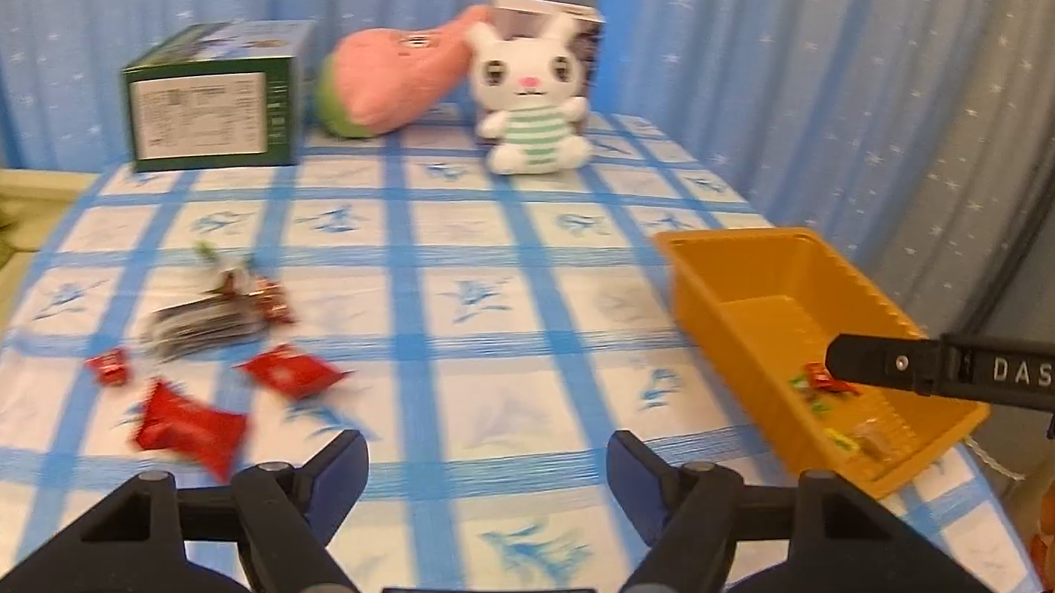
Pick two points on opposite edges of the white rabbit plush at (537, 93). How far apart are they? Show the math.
True span ≈ 11.5 cm
Edge pixels: (478, 101), (580, 88)
Apparent span = √((580 − 478)² + (101 − 88)²) = 103 px
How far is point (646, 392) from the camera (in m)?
0.384
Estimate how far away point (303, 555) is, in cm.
6.9
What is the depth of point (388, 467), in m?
0.308
